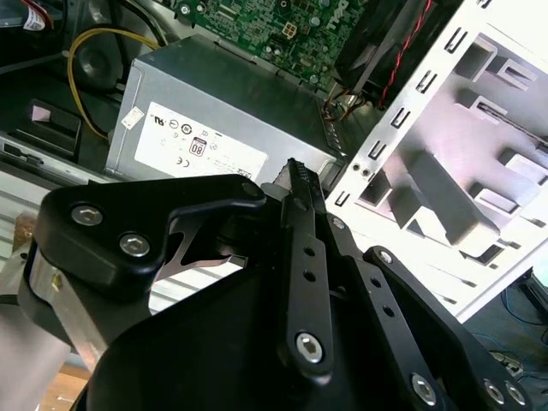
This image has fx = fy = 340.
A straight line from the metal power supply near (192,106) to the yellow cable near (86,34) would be 6.1 inches long.
